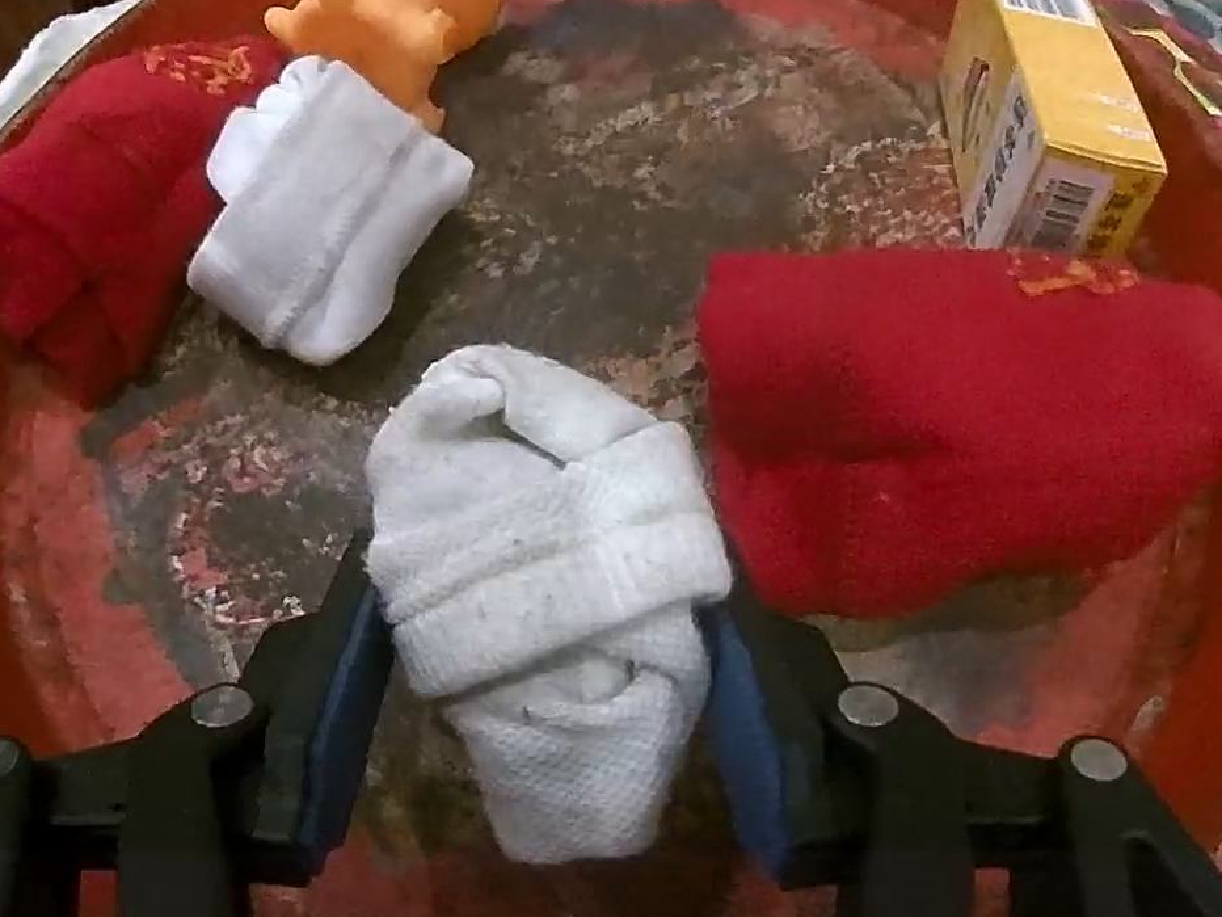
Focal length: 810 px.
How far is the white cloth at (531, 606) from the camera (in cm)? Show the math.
Physical size ≈ 4.4 cm
Edge pixels: (398, 651), (723, 542)
Size in pixels = √((723 - 398)² + (651 - 542)²) = 343 px
Distance from the camera = focal length × physical size / size in pixels = 810 × 4.4 / 343 = 10.4 cm
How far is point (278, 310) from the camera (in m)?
0.15
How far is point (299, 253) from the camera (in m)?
0.15
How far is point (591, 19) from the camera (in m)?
0.24
